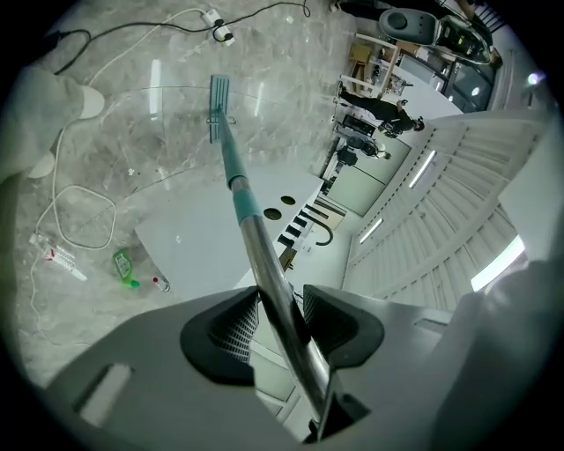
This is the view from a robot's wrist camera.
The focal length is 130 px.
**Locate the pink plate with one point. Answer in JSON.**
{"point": null}

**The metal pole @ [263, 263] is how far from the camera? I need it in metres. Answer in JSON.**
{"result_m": 0.099}

